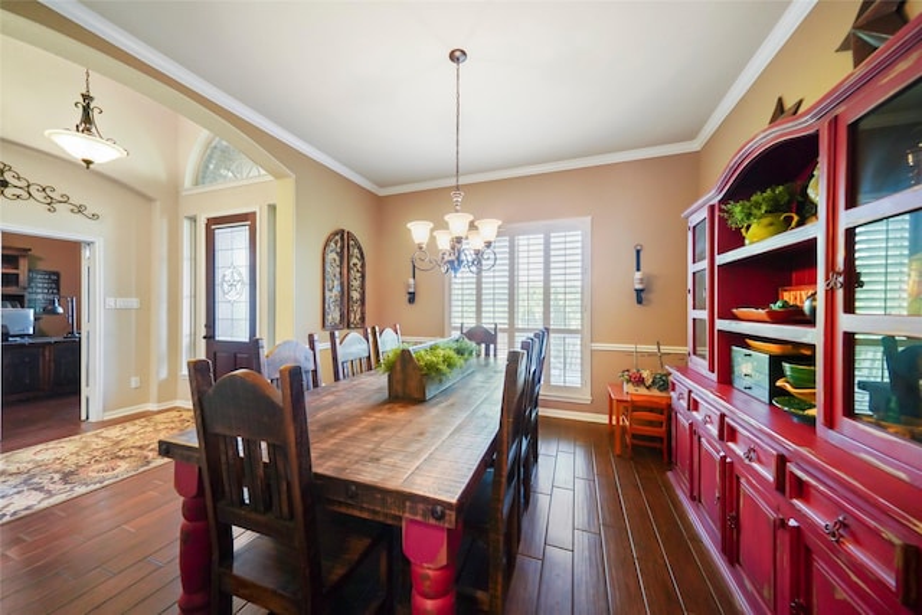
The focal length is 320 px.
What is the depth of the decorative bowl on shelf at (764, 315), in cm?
146.9
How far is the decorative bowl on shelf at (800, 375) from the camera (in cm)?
135.4
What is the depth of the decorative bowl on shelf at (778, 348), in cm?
149.9
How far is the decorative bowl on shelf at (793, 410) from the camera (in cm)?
130.6
